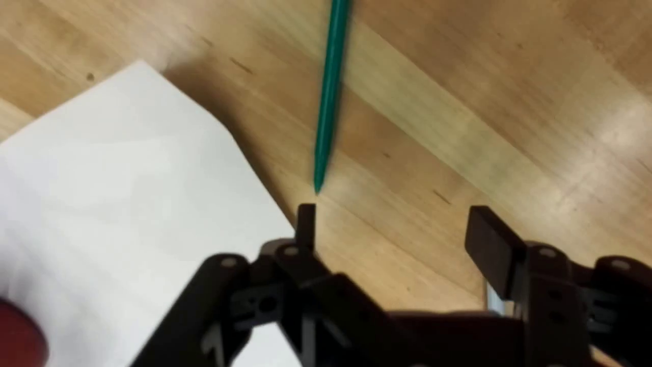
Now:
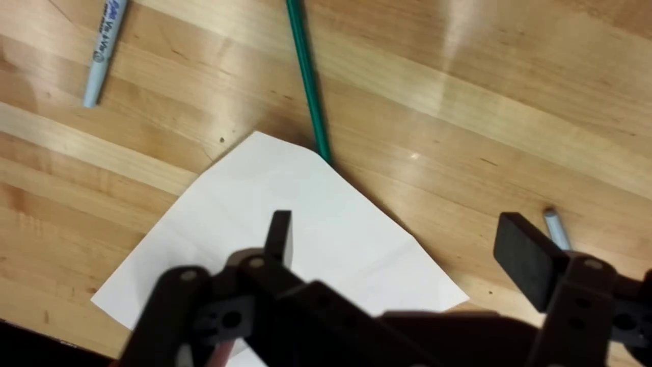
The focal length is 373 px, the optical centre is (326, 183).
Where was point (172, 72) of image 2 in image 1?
out of view
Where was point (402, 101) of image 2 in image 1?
[358, 91]
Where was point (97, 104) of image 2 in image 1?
out of view
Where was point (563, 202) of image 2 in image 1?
hidden
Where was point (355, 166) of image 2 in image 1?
[276, 164]
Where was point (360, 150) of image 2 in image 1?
[288, 143]
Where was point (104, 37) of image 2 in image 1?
out of view
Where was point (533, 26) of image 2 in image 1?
[533, 40]
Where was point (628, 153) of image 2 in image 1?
[590, 222]
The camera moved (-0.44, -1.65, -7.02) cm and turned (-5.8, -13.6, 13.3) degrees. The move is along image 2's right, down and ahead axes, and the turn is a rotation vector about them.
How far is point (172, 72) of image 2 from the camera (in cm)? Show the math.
In image 1: out of view, so can't triangulate
Depth ≈ 24.7 cm
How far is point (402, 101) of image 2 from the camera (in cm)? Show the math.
In image 1: (358, 91)
Lens distortion: small
Without the rotation = (358, 91) rotated by (5.8, 13.6, -13.3) degrees = (424, 29)
Shift in y = 29 - 101 = -72 px
Pixels from centre = 29 - 183 = -154 px
Depth = (focal length × move down - pixels from centre × move ahead) / shift = (373 × (-1.65) - (-154) × (-7.02)) / (-72) = (-615.45 - 1081.08) / (-72) = -1696.53 / (-72) = 23.6 cm
